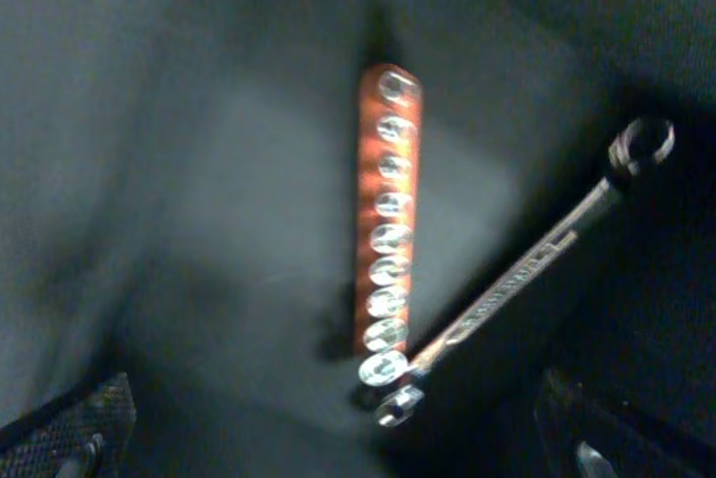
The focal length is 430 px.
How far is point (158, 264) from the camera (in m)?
0.17
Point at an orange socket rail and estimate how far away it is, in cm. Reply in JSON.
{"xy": [391, 92], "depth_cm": 14.3}
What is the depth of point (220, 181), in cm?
16.2
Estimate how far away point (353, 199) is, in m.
0.17
